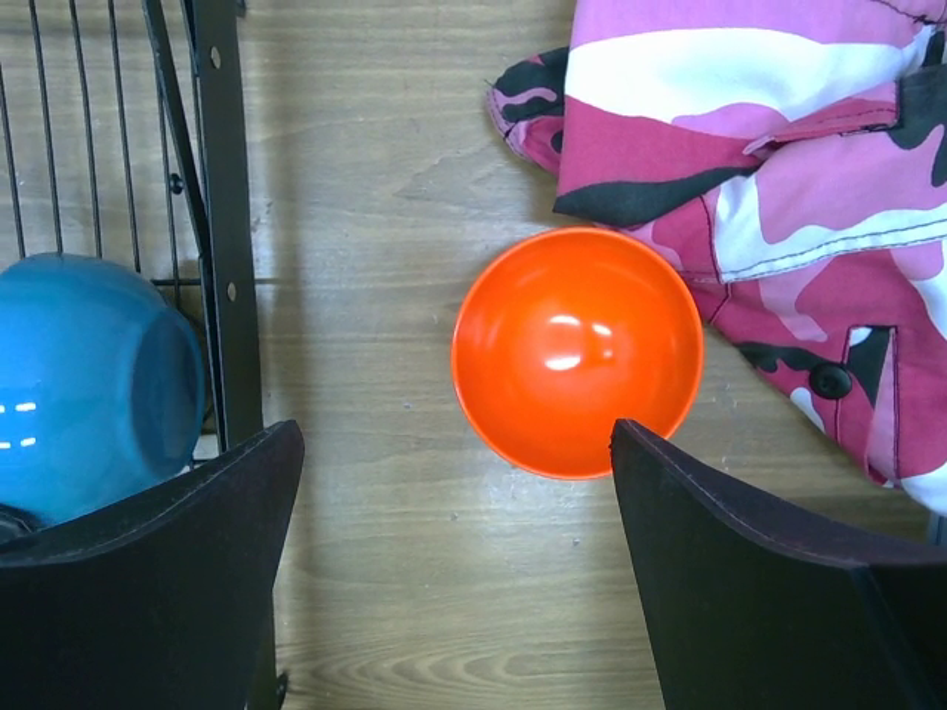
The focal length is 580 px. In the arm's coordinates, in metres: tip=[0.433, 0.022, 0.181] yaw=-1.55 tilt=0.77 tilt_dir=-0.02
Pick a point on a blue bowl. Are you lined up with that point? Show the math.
Blue bowl: at (99, 358)
Where the gripper would land, going straight down: (453, 378)
Offset right in the picture ≈ -0.125 m
Offset up in the picture ≈ 0.016 m
Picture right, in the arm's axes = (cos(yaw), sin(yaw)) = (cos(-1.55), sin(-1.55)) = (0.021, -1.000)
Picture up, in the arm's axes = (-sin(yaw), cos(yaw)) = (1.000, 0.021)
Move = offset right × picture right + offset up × picture up = -0.125 × (0.021, -1.000) + 0.016 × (1.000, 0.021) = (0.013, 0.125) m
Goal = tip + move = (0.433, 0.022) + (0.013, 0.125) = (0.446, 0.147) m
Length of the move = √(0.013² + 0.125²) = 0.126 m
Lined up (within 0.02 m)? 0.126 ≥ 0.02, so no
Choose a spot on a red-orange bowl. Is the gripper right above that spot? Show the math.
Red-orange bowl: at (580, 333)
Where the gripper would land, going straight down: (453, 378)
Offset right in the picture ≈ 0.062 m
Offset up in the picture ≈ 0.018 m
Picture right, in the arm's axes = (cos(yaw), sin(yaw)) = (cos(-1.55), sin(-1.55)) = (0.021, -1.000)
Picture up, in the arm's axes = (-sin(yaw), cos(yaw)) = (1.000, 0.021)
Move = offset right × picture right + offset up × picture up = 0.062 × (0.021, -1.000) + 0.018 × (1.000, 0.021) = (0.019, -0.062) m
Goal = tip + move = (0.433, 0.022) + (0.019, -0.062) = (0.452, -0.040) m
Length of the move = √(0.019² + (-0.062)²) = 0.065 m
Lined up (within 0.02 m)? 0.065 ≥ 0.02, so no
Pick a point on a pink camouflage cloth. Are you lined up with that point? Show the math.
Pink camouflage cloth: at (758, 139)
Where the gripper would land, going straight down: (453, 378)
Offset right in the picture ≈ 0.127 m
Offset up in the picture ≈ 0.098 m
Picture right, in the arm's axes = (cos(yaw), sin(yaw)) = (cos(-1.55), sin(-1.55)) = (0.021, -1.000)
Picture up, in the arm's axes = (-sin(yaw), cos(yaw)) = (1.000, 0.021)
Move = offset right × picture right + offset up × picture up = 0.127 × (0.021, -1.000) + 0.098 × (1.000, 0.021) = (0.101, -0.125) m
Goal = tip + move = (0.433, 0.022) + (0.101, -0.125) = (0.534, -0.103) m
Length of the move = √(0.101² + (-0.125)²) = 0.161 m
Lined up (within 0.02 m)? 0.161 ≥ 0.02, so no
